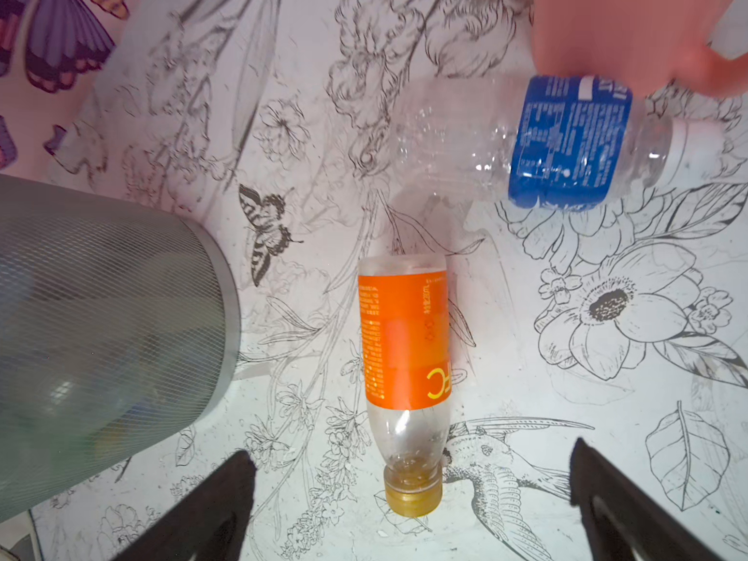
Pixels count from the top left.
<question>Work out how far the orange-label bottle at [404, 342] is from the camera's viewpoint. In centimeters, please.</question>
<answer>The orange-label bottle at [404, 342] sits about 19.2 centimeters away.</answer>
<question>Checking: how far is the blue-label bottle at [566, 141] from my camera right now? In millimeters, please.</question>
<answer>Roughly 159 millimeters.</answer>
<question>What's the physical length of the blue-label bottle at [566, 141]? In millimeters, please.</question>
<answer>194 millimeters.</answer>
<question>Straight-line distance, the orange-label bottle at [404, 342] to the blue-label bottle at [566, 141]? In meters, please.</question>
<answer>Just about 0.129 meters.</answer>
